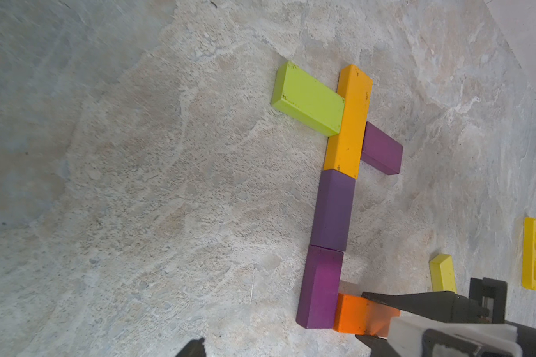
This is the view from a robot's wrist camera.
| distance, fingertips to the short purple block seen at <381, 148> (centimeters) | 20 |
| Own-frame vertical fingertip shift toward the amber block seen at <349, 122> | up |
| the lime block seen at <308, 99> distance (gripper tips) (centimeters) | 16 |
| the amber block seen at <349, 122> horizontal side vs hand | right |
